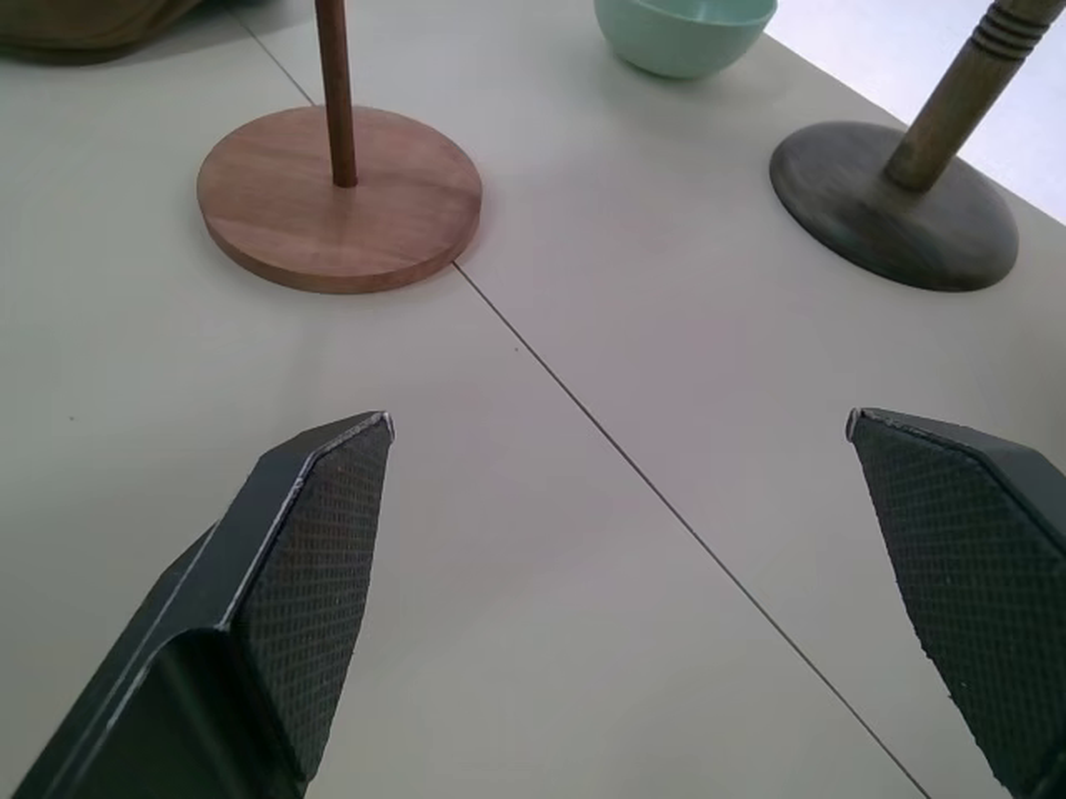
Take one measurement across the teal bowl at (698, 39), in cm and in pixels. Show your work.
Real size: about 10.1 cm
Edges: (607, 39), (757, 39)
Apparent size = 757 - 607 = 150 px
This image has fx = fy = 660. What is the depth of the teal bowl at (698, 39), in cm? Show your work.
Distance = focal length * real size / apparent size = 660 * 10.1 / 150 = 44.4 cm
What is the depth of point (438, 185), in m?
0.358
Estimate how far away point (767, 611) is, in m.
0.244
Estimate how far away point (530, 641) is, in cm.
22.4
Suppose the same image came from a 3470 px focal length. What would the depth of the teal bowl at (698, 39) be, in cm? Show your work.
Distance = focal length * real size / apparent size = 3470 * 10.1 / 150 = 233.6 cm
